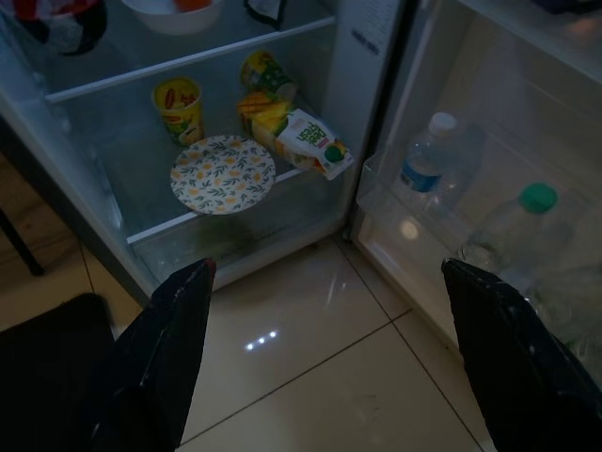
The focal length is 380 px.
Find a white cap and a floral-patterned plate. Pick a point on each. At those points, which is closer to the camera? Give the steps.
White cap: pixel (443, 122), depth ≈ 41.4 cm
Floral-patterned plate: pixel (223, 174), depth ≈ 54.4 cm
Depths: 41.4 < 54.4
Answer: white cap
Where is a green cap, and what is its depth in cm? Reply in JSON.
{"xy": [538, 198], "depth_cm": 37.7}
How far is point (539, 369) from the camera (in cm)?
6.6
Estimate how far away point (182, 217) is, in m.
0.511
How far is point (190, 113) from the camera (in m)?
0.515
